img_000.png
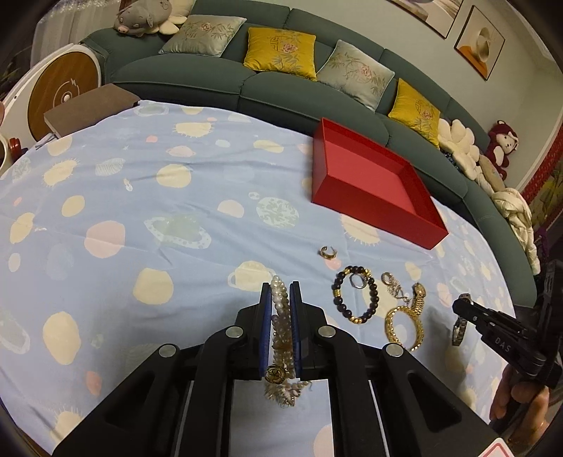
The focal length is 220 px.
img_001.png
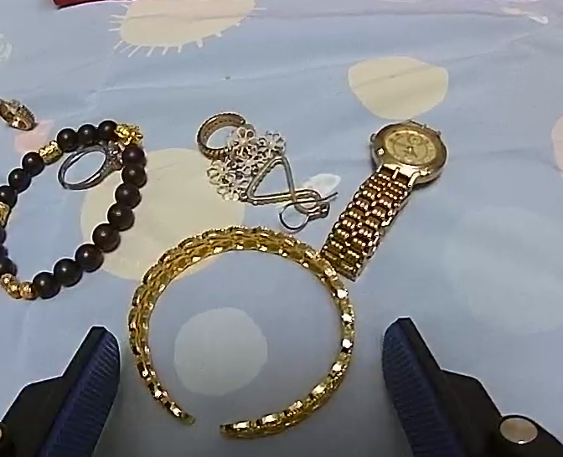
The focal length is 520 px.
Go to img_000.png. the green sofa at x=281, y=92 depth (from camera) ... 78.2 cm
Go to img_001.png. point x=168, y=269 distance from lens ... 14.3 cm
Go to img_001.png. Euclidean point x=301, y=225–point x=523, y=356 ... 7.2 cm
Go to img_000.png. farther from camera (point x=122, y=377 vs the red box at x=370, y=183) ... The red box at x=370, y=183
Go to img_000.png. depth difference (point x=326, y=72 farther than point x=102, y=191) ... 82.8 cm
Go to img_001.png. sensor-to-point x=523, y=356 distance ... 11.9 cm
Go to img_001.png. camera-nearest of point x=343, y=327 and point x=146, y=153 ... Point x=343, y=327
